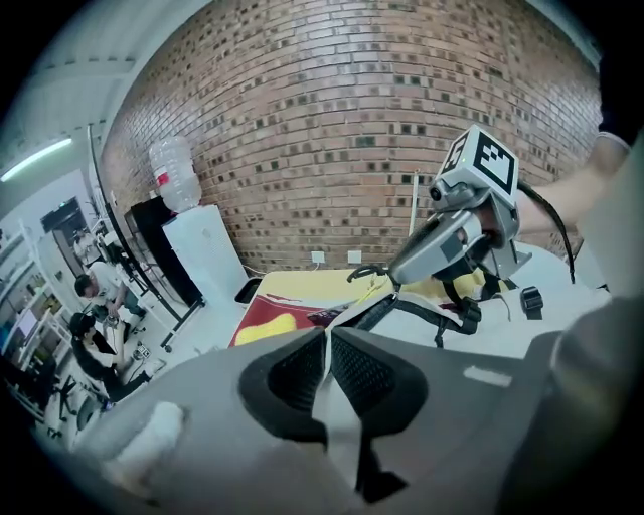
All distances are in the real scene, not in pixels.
> what is distance between the spot at [319, 205] and the spot at [322, 242]
~24.3 cm
> Does the spot at [322, 242] appear deeper in the image than the spot at [296, 133]? (yes/no)
Yes
> I'd like the distance from the camera to the spot at [345, 181].
~73.9 cm
